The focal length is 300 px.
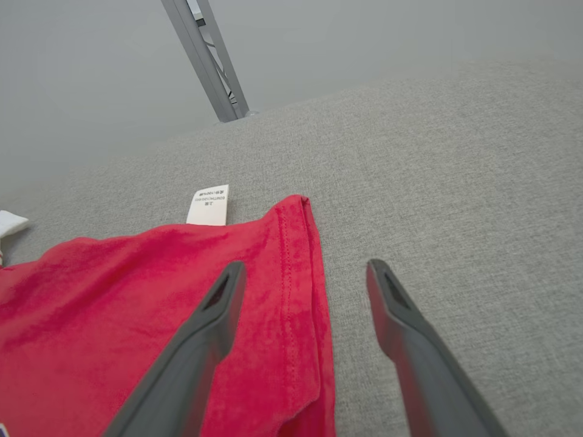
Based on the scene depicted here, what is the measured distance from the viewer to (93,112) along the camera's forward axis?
1.968 feet

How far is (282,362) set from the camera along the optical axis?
136 millimetres

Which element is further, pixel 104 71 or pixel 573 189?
pixel 104 71

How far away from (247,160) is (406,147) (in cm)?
13.2

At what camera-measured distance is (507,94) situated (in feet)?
0.810

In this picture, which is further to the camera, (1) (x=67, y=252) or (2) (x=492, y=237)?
(1) (x=67, y=252)

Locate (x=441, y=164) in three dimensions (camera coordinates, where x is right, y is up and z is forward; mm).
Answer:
(102, 37, 203)

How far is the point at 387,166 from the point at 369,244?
0.072m

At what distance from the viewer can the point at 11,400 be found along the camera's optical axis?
5.97 inches

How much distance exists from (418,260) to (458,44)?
574mm

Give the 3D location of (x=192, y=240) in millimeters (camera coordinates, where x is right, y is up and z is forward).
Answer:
(-63, -14, 191)

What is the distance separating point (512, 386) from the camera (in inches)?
4.43

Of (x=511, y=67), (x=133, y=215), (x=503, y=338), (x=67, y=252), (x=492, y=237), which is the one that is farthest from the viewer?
(x=511, y=67)

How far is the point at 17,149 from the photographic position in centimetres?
64.1

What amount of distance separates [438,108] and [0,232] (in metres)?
0.395

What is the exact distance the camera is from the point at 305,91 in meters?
0.607

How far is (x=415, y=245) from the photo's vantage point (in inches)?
6.45

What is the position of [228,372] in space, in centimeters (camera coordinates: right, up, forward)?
(-2.9, -7.1, 13.9)

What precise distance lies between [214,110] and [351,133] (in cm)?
44.6

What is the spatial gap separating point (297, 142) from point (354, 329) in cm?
17.6

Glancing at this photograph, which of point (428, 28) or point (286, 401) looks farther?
point (428, 28)

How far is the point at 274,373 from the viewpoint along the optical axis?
0.440 ft

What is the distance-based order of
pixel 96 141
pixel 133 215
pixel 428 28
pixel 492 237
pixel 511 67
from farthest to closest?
1. pixel 96 141
2. pixel 428 28
3. pixel 511 67
4. pixel 133 215
5. pixel 492 237
